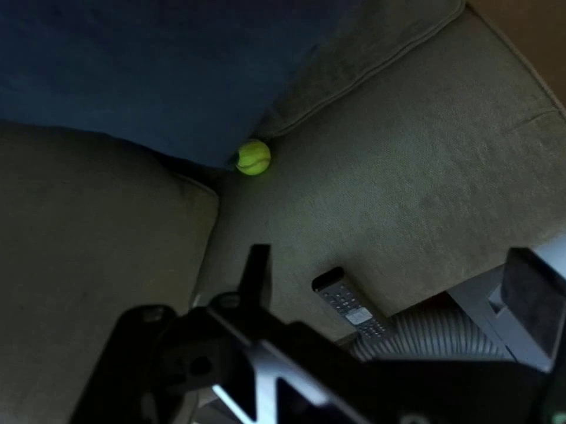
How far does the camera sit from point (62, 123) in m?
0.450

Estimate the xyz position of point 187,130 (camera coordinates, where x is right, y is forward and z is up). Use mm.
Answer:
(-105, 487, 91)

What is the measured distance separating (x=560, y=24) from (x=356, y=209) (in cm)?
87.0

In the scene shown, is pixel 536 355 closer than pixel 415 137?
No

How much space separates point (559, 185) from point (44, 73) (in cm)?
61.3

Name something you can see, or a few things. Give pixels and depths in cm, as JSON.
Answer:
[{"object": "yellow-green tennis ball", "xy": [253, 157], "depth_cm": 71.3}, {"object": "remote", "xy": [354, 307], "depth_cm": 61.7}]

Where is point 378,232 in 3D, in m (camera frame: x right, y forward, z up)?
(0.137, 0.612, -0.029)

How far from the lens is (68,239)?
0.519 meters

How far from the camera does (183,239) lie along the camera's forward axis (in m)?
0.671

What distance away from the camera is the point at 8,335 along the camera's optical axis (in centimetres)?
45.8

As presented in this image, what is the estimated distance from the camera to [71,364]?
503mm

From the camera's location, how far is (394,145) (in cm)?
62.0

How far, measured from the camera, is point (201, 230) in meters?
0.710

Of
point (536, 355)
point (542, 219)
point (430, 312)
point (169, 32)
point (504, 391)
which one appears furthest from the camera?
point (430, 312)

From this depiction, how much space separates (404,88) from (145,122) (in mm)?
383

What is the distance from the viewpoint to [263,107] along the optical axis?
499 mm

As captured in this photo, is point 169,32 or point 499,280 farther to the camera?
point 499,280

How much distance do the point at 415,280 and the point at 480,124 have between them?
0.779 ft
